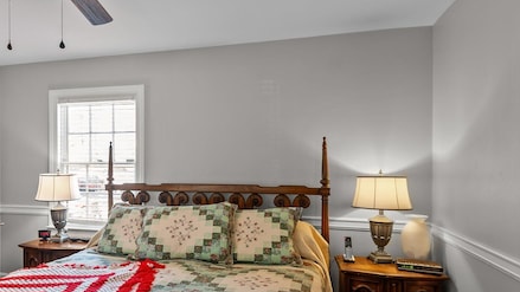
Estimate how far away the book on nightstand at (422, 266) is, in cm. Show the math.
Opposite edges: (395, 263), (443, 269)
Real span ≈ 33.8 cm
Apparent span = sqrt((443 - 395)^2 + (269 - 263)^2) = 48 px
Focal length ≈ 360 px
Distance from the camera = focal length * real span / apparent span = 360 * 33.8 / 48 = 253.5 cm
